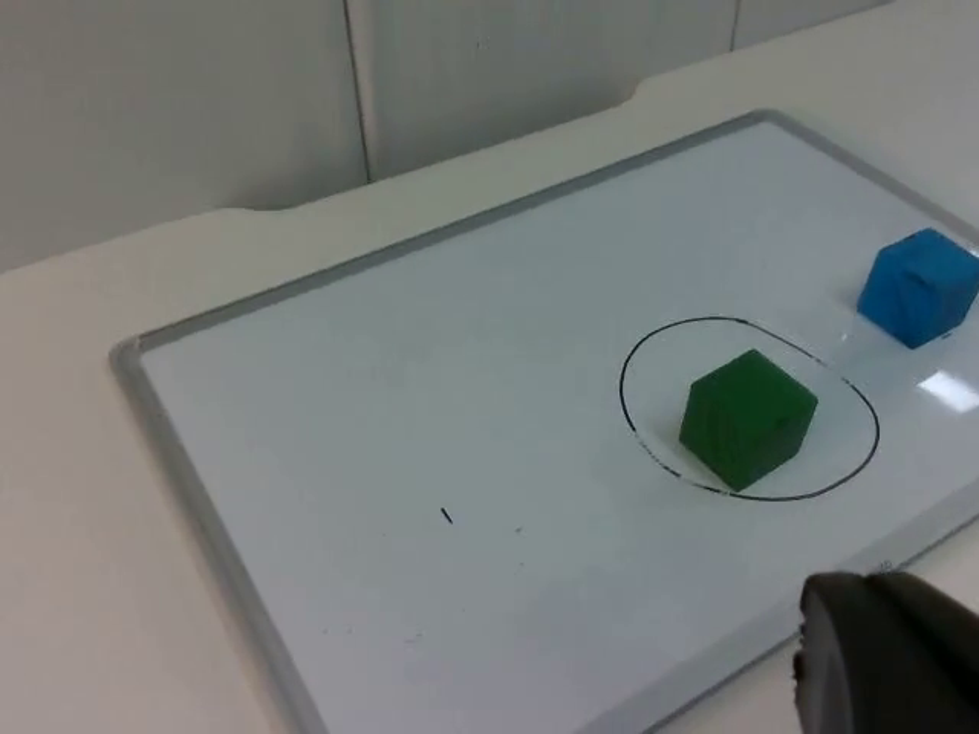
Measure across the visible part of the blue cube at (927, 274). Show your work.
Physical size: about 7.1 cm
Endpoints: (890, 335), (950, 239)
Apparent size = sqrt((950 - 890)^2 + (335 - 239)^2) = 113 px
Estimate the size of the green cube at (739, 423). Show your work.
Physical size: about 6.7 cm
Endpoints: (704, 462), (786, 373)
Apparent size = sqrt((786 - 704)^2 + (462 - 373)^2) = 121 px
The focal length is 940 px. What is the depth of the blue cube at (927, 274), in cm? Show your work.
Depth = focal length * physical size / apparent size = 940 * 7.1 / 113 = 59.1 cm
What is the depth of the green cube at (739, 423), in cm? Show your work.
Depth = focal length * physical size / apparent size = 940 * 6.7 / 121 = 52.0 cm
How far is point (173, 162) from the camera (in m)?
0.710
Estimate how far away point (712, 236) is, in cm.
70.8
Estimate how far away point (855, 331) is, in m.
0.630
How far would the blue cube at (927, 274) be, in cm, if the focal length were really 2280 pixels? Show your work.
Depth = focal length * physical size / apparent size = 2280 * 7.1 / 113 = 143.3 cm
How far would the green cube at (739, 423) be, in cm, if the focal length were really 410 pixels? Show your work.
Depth = focal length * physical size / apparent size = 410 * 6.7 / 121 = 22.7 cm
